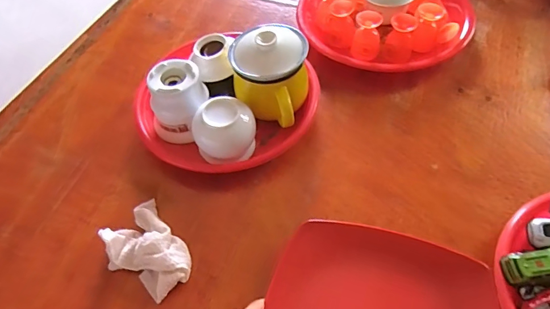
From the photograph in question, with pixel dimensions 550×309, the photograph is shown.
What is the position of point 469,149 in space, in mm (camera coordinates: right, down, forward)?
(237, -6, 485)

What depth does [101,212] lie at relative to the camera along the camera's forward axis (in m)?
0.469

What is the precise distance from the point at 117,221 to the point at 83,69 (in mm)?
288

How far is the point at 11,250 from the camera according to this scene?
446 millimetres

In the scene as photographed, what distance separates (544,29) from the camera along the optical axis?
598 millimetres

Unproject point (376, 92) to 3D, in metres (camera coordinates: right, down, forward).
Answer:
(0.139, -0.084, 0.542)

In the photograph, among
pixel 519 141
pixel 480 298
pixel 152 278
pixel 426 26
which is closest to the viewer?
pixel 480 298

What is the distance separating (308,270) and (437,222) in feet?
0.504

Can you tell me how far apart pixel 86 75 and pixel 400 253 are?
51.3cm

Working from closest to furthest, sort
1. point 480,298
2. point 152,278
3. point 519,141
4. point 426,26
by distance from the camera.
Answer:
1. point 480,298
2. point 152,278
3. point 519,141
4. point 426,26

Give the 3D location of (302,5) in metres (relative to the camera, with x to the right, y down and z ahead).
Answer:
(0.044, -0.238, 0.636)

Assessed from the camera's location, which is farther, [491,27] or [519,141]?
[491,27]

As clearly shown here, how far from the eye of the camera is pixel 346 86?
54.5 cm

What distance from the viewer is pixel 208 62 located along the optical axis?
532 mm

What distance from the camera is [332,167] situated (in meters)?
0.473

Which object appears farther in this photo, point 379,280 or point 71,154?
point 71,154

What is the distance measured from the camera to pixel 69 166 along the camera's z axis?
1.654 ft

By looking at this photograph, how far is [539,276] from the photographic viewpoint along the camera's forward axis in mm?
353

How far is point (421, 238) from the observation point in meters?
0.414

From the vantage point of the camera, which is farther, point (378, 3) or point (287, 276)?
point (378, 3)

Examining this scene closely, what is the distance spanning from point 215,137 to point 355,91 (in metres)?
0.208

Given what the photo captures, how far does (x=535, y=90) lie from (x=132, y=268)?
0.546 metres

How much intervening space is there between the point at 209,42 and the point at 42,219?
30.4 cm
